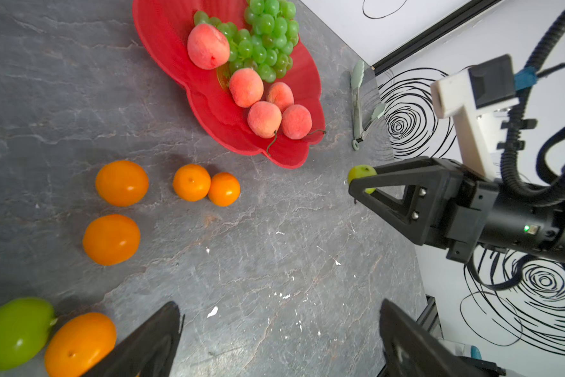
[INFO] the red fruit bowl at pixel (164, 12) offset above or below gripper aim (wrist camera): 13.5 cm up
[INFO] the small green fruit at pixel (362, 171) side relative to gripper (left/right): Right
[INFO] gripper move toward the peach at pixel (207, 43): 7.5 cm to the left, 11.2 cm up and 19.8 cm forward
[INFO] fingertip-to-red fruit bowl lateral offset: 11.1 cm to the left
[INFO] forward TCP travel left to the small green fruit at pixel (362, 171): 14.5 cm
